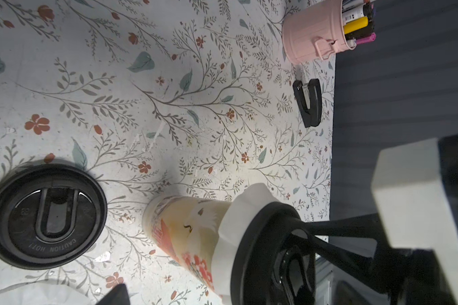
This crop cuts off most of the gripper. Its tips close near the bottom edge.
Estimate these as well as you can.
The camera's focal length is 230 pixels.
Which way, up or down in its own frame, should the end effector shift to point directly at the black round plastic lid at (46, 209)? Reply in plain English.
To aim directly at the black round plastic lid at (46, 209), the end effector must shift, in its own frame, down.
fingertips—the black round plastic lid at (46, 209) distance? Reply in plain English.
The black round plastic lid at (46, 209) is located 18.7 cm from the end effector's fingertips.
